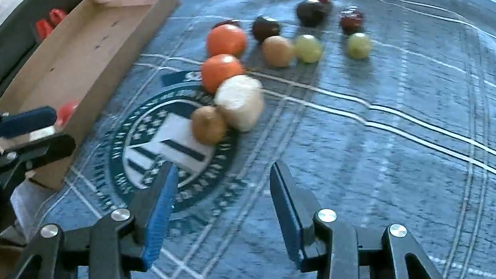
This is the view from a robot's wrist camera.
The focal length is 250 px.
Prompt: Is the list [the brown kiwi, the red tomato at (67,110)] already sorted by image x from smallest to largest, with x growing rightward?
A) no B) yes
Response: A

Prompt: Listing them right to left as the camera sees them, which should I name first, the brown kiwi or the red tomato at (67,110)?
A) the brown kiwi B) the red tomato
Response: A

